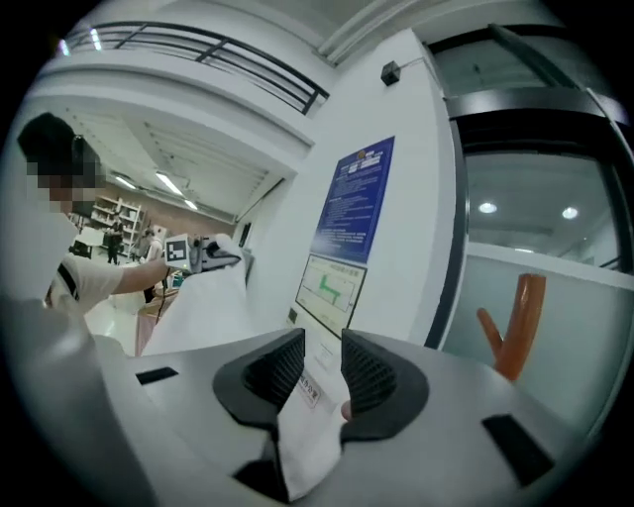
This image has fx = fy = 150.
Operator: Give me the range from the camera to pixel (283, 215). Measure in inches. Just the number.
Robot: 43.7
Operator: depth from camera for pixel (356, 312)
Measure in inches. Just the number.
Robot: 14.8
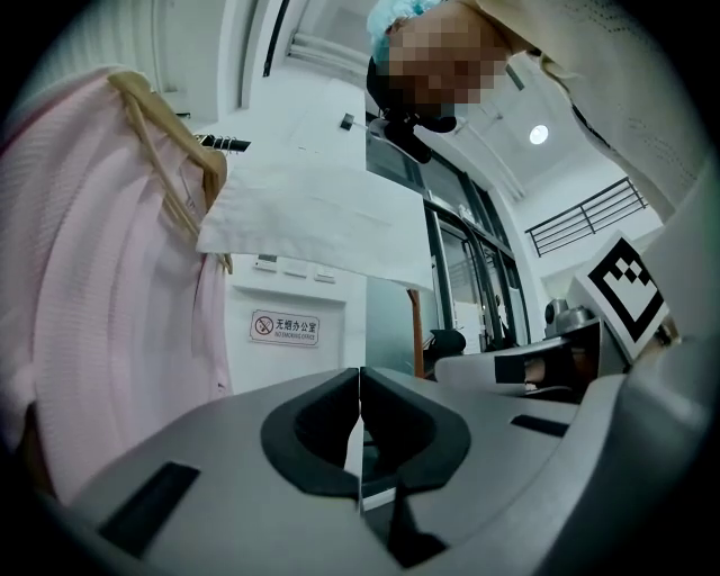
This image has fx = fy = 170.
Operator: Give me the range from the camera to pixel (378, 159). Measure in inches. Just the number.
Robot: 75.6
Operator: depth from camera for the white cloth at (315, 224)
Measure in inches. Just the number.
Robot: 9.9
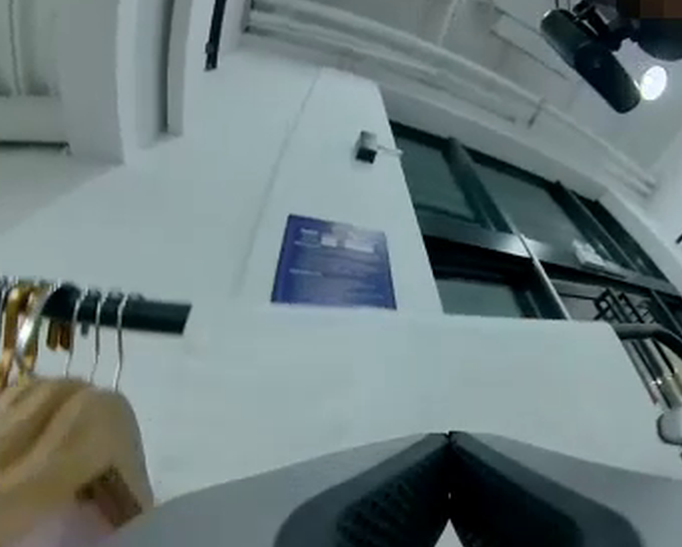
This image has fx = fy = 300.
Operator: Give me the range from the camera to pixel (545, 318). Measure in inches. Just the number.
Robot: 54.9
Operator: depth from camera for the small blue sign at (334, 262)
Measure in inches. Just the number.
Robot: 32.3
